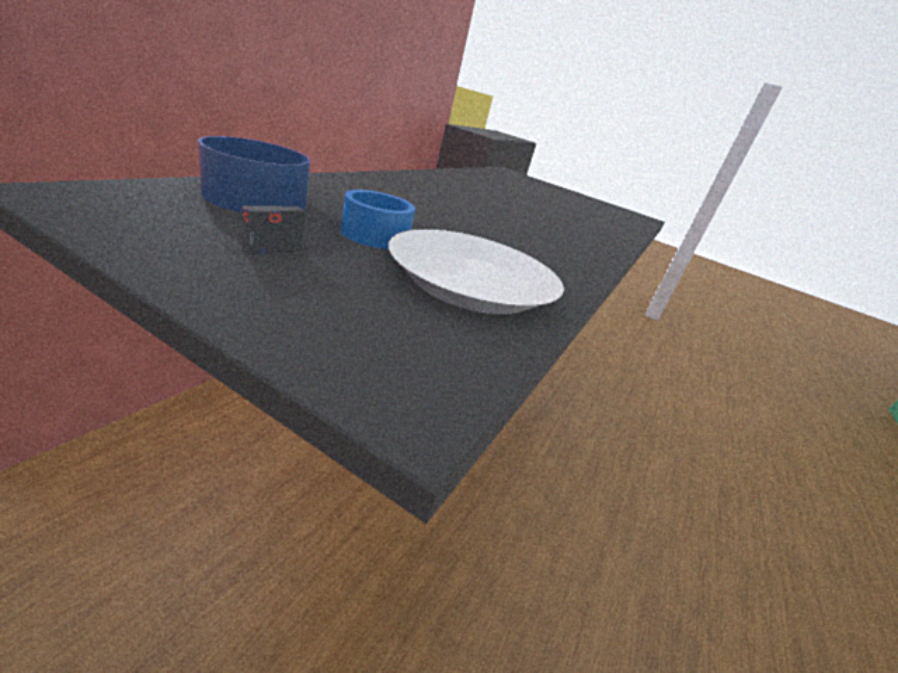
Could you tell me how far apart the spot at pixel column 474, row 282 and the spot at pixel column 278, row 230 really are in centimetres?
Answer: 23
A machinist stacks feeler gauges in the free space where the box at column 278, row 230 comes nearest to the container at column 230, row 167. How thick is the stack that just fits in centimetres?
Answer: 10
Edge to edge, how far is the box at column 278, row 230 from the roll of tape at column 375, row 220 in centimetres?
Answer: 8
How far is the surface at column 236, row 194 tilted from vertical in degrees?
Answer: 1
